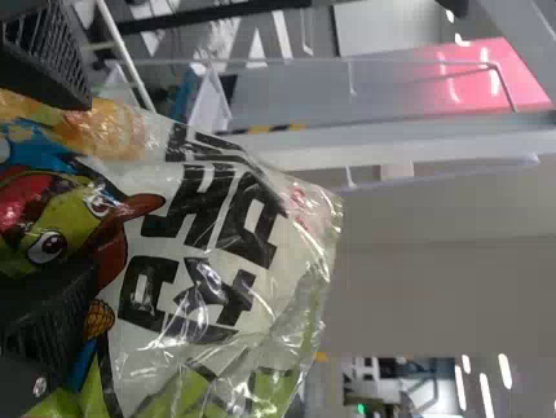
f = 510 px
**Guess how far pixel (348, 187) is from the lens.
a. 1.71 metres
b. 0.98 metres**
a

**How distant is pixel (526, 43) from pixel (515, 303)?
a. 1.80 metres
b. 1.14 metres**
a

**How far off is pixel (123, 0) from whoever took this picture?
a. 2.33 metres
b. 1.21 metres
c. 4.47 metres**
a

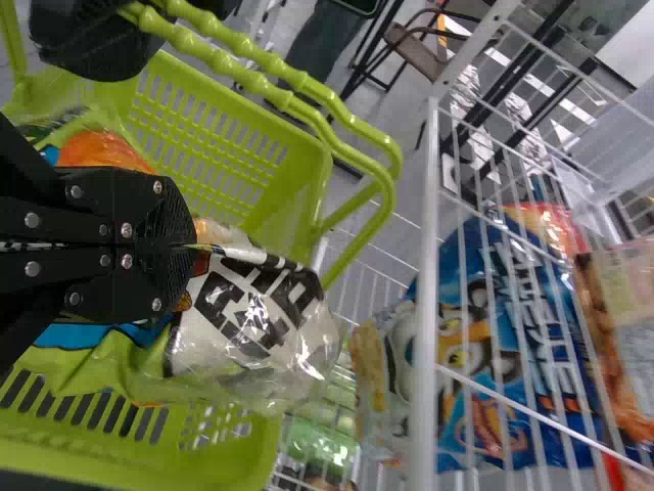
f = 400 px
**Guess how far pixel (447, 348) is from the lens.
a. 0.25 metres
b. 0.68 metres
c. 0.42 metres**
c

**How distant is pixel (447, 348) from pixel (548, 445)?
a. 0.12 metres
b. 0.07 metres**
a

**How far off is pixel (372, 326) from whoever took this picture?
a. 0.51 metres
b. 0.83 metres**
a

